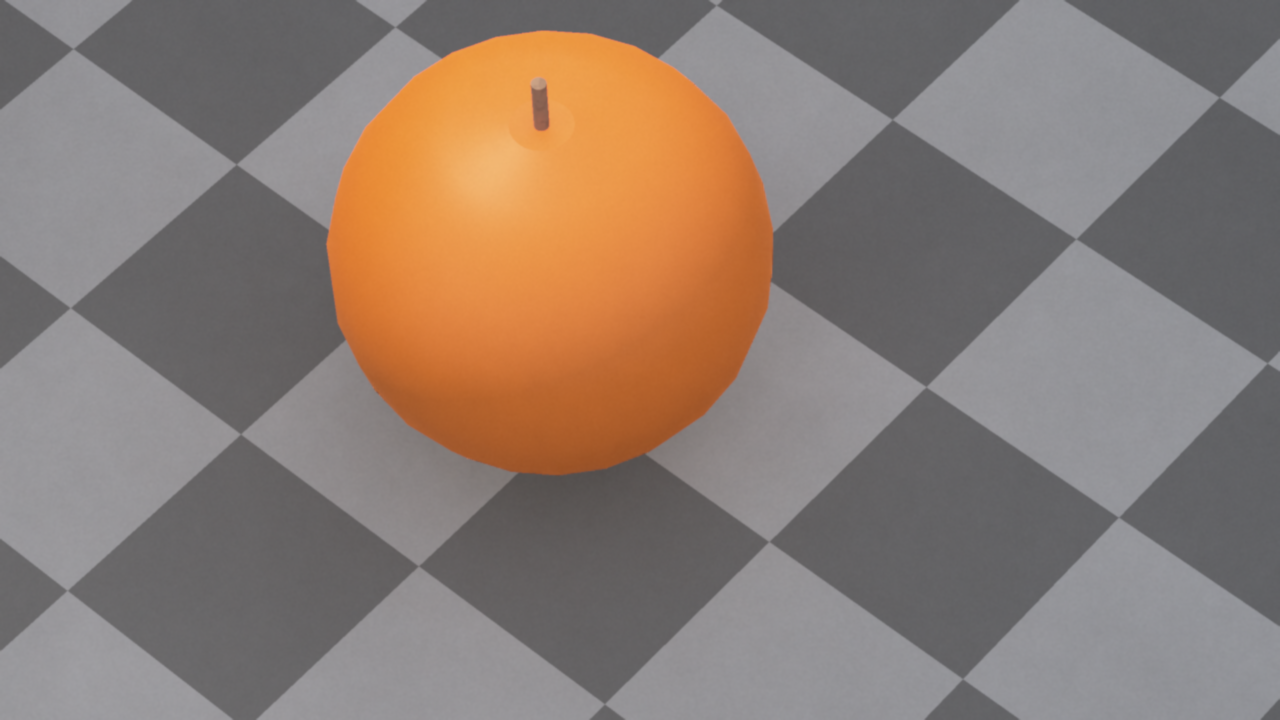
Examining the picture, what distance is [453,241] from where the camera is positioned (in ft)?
2.27

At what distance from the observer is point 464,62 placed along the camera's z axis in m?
0.71

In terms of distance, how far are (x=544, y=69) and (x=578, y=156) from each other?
19mm

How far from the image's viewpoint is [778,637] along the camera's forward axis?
71.8 centimetres

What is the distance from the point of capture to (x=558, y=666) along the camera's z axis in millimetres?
716

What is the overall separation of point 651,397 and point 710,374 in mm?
12

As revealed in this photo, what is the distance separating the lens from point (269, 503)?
2.412 feet

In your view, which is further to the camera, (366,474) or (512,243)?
(366,474)

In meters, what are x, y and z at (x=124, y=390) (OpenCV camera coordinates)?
(-0.086, 0.005, 0.749)

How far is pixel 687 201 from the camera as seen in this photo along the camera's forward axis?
696 millimetres

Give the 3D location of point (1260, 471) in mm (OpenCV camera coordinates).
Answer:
(101, 18, 734)

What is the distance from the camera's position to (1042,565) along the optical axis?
72.4 cm

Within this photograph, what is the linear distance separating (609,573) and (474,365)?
5.1 centimetres

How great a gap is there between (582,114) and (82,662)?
0.12m

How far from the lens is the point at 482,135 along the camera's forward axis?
0.70 metres

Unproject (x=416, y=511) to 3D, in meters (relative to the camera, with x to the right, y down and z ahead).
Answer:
(-0.036, 0.025, 0.734)

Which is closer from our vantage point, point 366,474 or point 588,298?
point 588,298

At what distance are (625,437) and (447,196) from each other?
4.8cm

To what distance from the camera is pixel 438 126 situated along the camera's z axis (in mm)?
699

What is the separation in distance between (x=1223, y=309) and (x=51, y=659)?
203 mm
